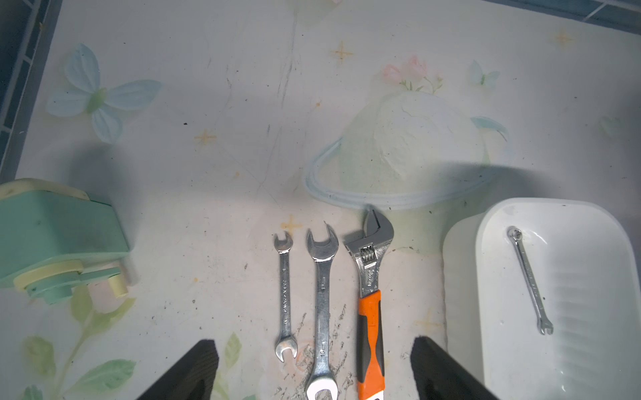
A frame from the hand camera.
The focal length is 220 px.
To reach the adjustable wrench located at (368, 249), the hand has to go right.
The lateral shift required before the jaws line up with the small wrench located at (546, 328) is 28 centimetres to the right.
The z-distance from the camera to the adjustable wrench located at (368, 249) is 25 centimetres.
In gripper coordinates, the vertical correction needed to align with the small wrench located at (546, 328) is 15 centimetres down.
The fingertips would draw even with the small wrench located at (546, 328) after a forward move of 12 centimetres.
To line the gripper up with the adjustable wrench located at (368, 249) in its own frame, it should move 6 centimetres to the right and 6 centimetres down.
